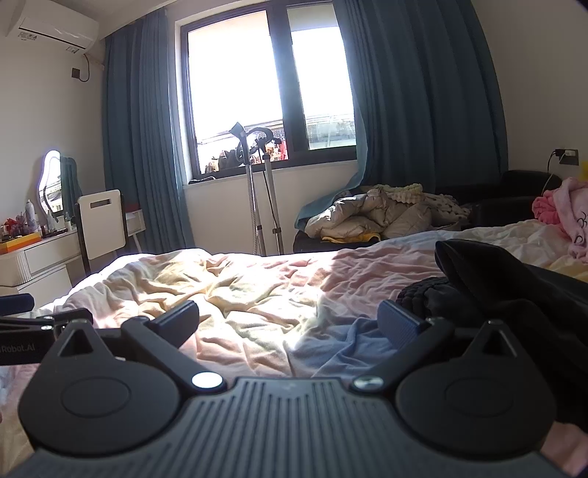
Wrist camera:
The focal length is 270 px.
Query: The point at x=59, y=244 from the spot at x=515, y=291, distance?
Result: 5.2 feet
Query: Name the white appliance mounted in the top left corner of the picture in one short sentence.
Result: It is a wall-mounted air conditioner.
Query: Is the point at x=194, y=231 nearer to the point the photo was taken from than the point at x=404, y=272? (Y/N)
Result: N
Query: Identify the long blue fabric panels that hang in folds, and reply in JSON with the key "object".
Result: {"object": "curtains"}
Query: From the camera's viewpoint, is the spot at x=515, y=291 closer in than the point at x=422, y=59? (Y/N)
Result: Y
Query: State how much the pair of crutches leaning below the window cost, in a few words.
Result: Can't tell from the photo.
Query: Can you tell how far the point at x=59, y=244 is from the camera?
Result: 3.3 feet
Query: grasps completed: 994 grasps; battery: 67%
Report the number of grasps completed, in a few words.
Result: 994 grasps
